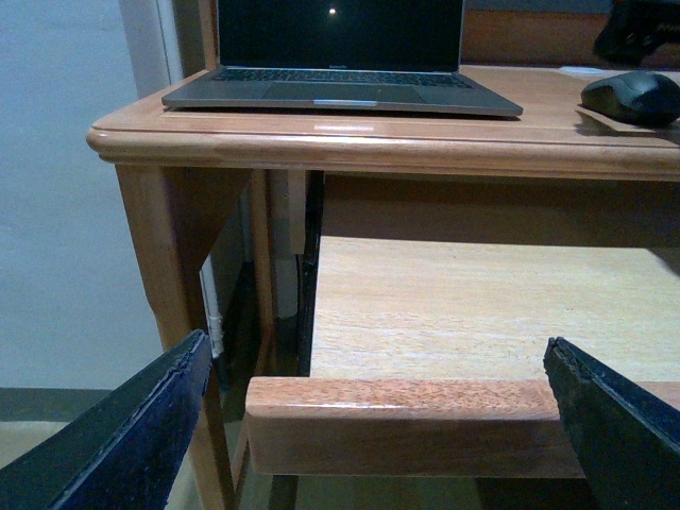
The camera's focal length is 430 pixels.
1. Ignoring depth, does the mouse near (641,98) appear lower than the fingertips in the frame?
No.
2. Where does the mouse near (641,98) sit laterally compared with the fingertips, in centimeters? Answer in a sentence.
Lining my fingers up with the mouse near (641,98) takes a sideways move of 23.8 centimeters to the right.
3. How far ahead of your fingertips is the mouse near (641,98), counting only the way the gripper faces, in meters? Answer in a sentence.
Projected onto the approach axis, the distance from the fingertips to the mouse near (641,98) comes to 0.286 meters.
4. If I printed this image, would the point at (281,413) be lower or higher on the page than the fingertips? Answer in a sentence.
The point at (281,413) is lower in the image.
